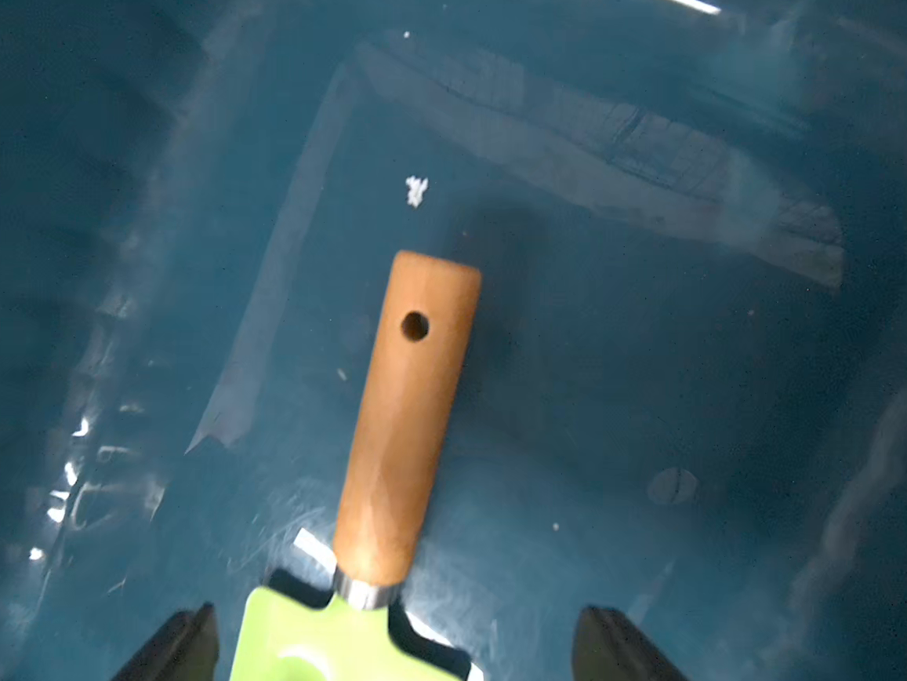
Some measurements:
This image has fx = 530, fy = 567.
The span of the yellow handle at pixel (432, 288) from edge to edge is 22mm.
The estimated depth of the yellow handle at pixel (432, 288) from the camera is 127mm.
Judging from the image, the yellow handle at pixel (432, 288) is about 80mm long.
